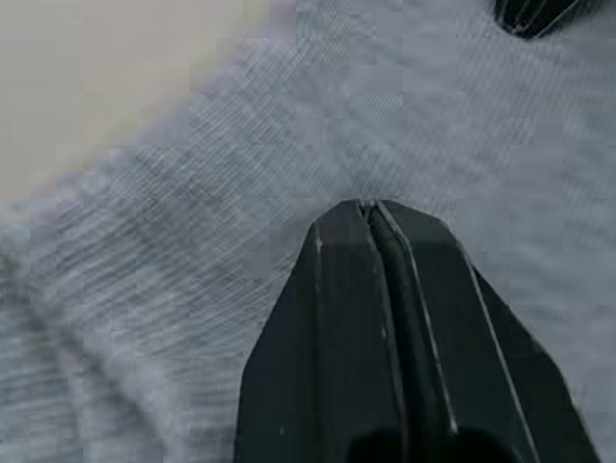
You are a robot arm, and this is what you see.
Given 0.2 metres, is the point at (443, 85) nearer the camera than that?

yes

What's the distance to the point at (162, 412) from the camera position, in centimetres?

7.9

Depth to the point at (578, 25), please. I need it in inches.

4.5

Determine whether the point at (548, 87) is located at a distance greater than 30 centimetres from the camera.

no

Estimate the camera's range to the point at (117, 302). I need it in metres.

0.081

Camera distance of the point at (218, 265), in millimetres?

87

